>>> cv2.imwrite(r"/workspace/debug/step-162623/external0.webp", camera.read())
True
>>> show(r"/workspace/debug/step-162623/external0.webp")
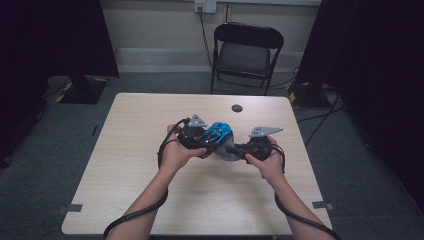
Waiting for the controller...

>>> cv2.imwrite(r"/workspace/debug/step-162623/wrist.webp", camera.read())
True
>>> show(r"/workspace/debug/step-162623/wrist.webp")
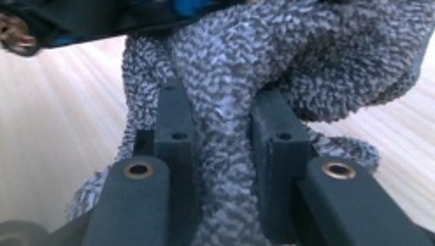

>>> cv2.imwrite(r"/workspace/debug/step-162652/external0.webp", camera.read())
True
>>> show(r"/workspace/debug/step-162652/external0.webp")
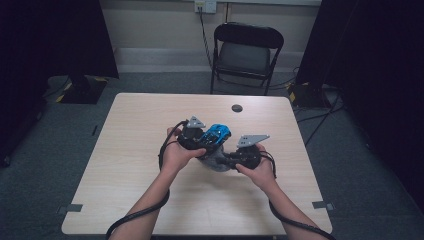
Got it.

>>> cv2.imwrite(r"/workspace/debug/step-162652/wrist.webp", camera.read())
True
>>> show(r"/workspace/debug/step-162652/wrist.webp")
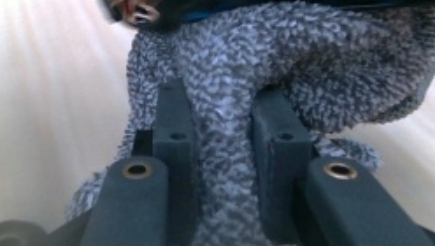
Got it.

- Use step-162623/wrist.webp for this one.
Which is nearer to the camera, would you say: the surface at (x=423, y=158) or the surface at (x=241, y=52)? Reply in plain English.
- The surface at (x=241, y=52), it seems.
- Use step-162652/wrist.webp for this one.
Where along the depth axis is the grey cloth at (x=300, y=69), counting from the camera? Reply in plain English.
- It's 9.3 centimeters away.
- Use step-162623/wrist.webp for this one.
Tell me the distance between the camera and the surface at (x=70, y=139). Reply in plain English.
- Maybe 24.7 centimeters.
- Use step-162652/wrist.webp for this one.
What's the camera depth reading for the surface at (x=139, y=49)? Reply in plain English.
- The camera is 11.6 centimeters from the surface at (x=139, y=49).
